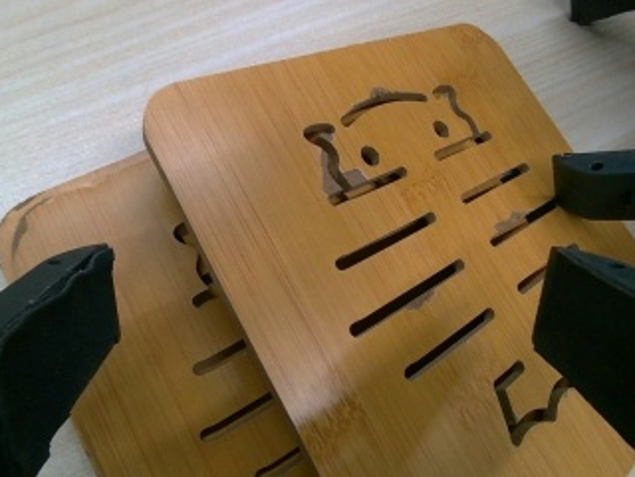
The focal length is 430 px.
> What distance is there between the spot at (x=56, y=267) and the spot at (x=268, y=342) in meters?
0.045 metres
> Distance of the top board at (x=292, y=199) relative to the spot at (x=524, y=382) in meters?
0.079 metres
